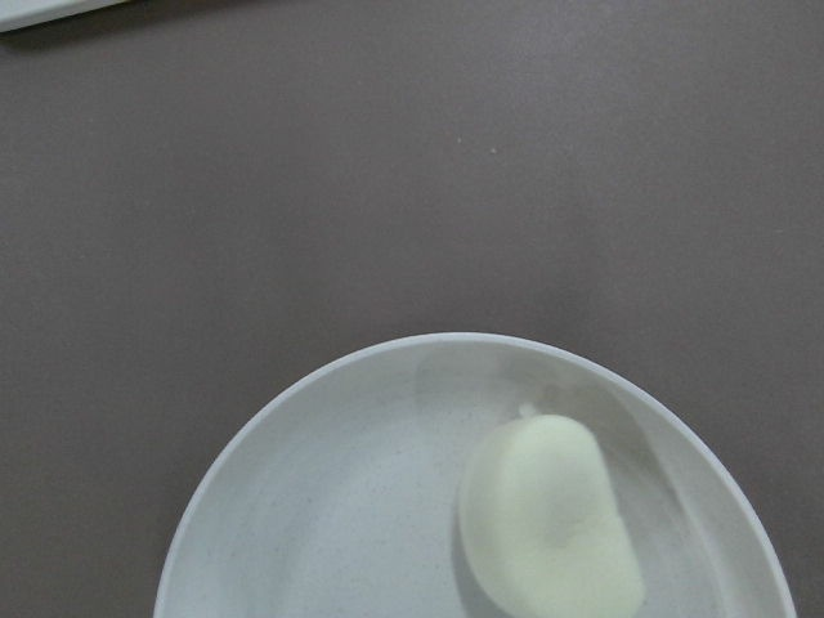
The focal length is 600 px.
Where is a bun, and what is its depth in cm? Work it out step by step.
Position in the image: (551, 515)
Edges: (463, 556), (617, 504)
Size in the image = √((617 - 463)² + (556 - 504)²) = 163 px
Real size ≈ 5.5 cm
Distance from the camera = focal length · real size / size in the image = 600 · 5.5 / 163 = 20.2 cm
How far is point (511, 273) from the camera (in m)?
0.230
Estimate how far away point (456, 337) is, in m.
0.198
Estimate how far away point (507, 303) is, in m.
0.228
